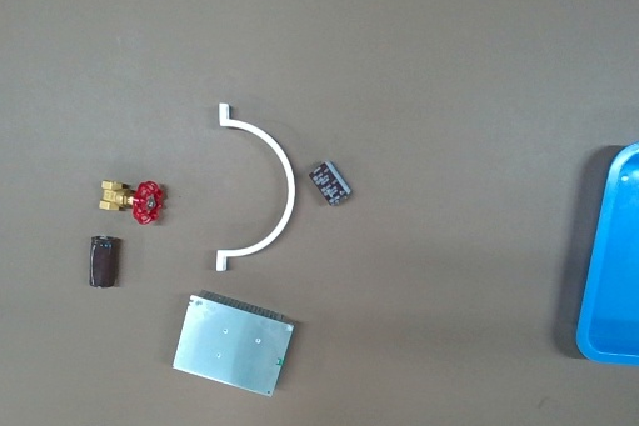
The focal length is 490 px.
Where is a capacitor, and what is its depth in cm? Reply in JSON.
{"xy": [105, 249], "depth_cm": 59.5}
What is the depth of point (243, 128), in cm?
56.4
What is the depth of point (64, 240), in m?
0.62
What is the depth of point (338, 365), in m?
0.64
